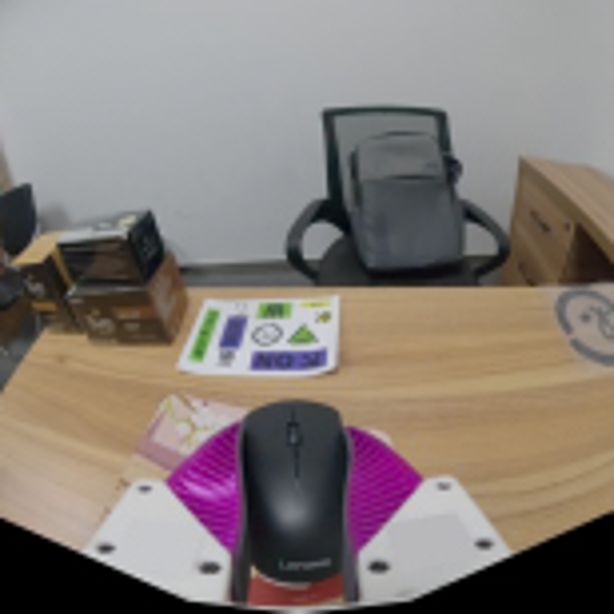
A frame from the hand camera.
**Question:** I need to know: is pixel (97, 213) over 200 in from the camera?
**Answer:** No.

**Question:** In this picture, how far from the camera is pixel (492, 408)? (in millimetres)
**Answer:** Approximately 332 mm.

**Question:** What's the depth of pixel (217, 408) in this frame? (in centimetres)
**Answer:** Approximately 37.0 cm.

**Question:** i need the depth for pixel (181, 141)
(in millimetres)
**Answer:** Approximately 1419 mm.

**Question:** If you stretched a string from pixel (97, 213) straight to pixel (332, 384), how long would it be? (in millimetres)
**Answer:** Approximately 1903 mm.

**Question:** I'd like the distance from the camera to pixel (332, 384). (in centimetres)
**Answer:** Approximately 38.7 cm.

